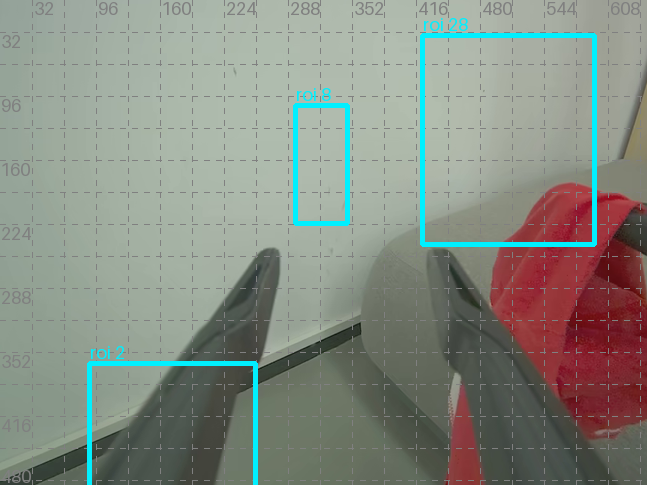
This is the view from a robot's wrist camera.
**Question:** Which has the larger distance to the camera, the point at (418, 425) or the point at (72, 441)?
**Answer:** the point at (418, 425)

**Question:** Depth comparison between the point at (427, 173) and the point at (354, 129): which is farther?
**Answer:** the point at (427, 173)

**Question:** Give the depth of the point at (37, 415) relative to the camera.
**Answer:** 0.556 m

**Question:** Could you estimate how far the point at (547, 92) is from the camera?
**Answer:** 0.954 m

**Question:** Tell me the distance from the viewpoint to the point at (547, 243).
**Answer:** 0.202 m

